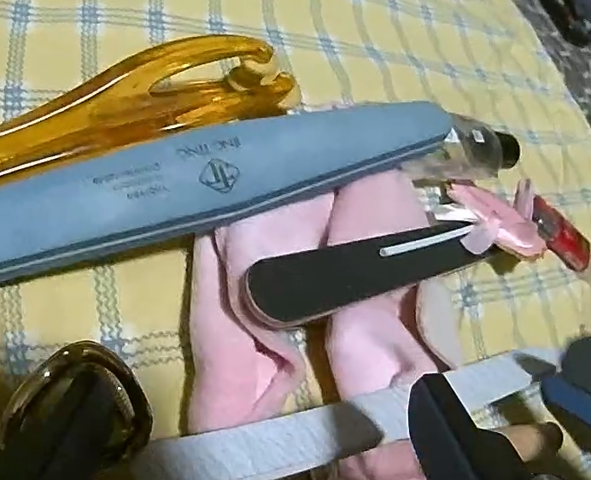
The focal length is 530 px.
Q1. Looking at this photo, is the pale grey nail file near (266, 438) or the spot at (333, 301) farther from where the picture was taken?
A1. the spot at (333, 301)

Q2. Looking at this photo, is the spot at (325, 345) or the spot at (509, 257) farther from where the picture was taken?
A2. the spot at (509, 257)

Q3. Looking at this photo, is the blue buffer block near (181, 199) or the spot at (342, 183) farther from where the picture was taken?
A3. the spot at (342, 183)

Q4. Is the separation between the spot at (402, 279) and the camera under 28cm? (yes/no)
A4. yes

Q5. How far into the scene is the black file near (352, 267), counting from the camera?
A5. ~16.1cm

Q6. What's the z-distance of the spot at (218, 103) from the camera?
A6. ~16.7cm

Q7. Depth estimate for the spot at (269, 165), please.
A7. ~15.2cm

